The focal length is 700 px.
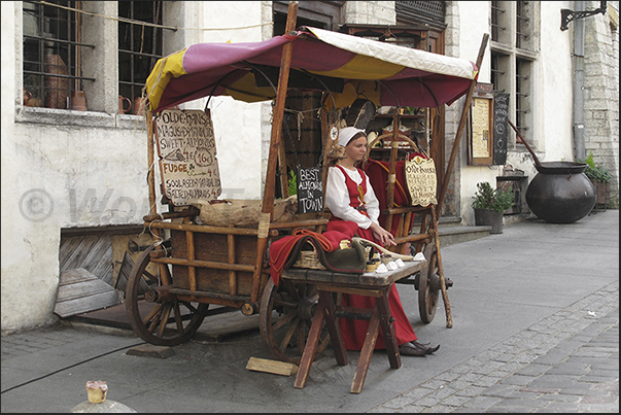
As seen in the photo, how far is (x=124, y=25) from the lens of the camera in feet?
23.6

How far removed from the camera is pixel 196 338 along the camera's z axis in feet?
18.1

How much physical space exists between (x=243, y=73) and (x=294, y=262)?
1904 mm

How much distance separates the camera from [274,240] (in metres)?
4.72

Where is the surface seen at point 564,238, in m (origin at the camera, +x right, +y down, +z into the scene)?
(4.26, 0.52, 11.73)

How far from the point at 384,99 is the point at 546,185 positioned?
7623mm

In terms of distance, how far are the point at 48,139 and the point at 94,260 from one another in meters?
1.30

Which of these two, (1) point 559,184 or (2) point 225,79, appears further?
(1) point 559,184

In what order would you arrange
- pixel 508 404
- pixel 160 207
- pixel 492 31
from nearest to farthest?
pixel 508 404 → pixel 160 207 → pixel 492 31

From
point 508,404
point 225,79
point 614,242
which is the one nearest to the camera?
point 508,404

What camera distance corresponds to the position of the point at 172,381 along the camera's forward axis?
4484mm

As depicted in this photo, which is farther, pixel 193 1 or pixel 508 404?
pixel 193 1

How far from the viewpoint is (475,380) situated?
456 cm

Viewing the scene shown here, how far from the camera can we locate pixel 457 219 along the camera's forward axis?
11953 mm

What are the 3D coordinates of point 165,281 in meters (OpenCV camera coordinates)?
(-1.07, 0.55, 5.16)

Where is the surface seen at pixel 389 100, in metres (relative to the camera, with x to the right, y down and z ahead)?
(0.73, -0.98, 6.41)

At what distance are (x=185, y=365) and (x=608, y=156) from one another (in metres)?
13.6

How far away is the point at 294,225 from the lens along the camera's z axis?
481 centimetres

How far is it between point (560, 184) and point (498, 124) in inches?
66.2

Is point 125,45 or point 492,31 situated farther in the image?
point 492,31

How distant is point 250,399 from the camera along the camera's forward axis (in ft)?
13.7

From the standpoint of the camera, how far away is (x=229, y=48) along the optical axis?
4438mm

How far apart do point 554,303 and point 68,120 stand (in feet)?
16.1
